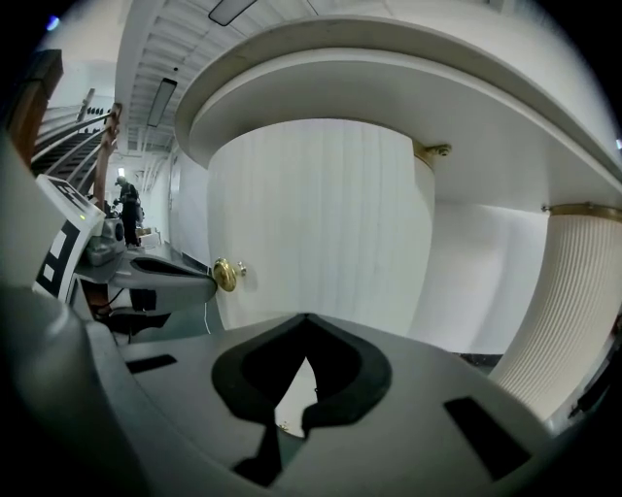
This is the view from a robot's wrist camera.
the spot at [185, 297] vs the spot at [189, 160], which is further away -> the spot at [189, 160]
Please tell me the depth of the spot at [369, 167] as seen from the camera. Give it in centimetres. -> 10.2 cm
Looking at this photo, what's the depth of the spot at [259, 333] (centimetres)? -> 7.9 cm
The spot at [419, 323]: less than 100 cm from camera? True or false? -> true
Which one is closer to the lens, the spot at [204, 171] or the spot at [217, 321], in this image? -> the spot at [217, 321]
